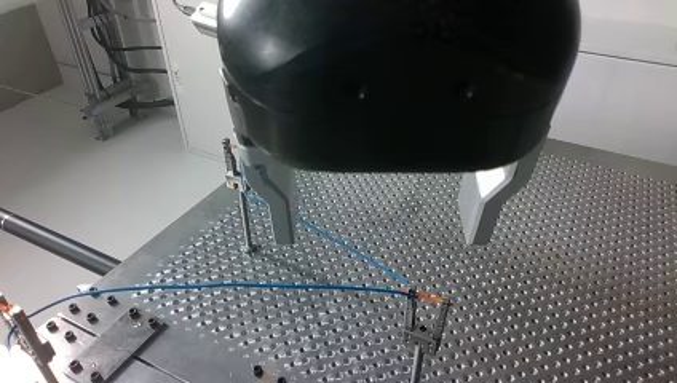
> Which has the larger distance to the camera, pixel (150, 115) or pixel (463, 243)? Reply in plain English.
That would be pixel (150, 115).
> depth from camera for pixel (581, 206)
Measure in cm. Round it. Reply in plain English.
Around 75 cm.
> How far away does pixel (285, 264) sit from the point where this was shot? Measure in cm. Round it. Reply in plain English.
It's 64 cm away.
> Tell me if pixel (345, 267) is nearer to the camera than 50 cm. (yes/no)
No
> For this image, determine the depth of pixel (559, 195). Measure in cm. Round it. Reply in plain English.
Estimated at 77 cm.
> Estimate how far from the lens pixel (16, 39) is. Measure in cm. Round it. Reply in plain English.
It's 247 cm away.
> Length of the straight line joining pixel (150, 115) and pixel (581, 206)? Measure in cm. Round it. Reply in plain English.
Roughly 220 cm.
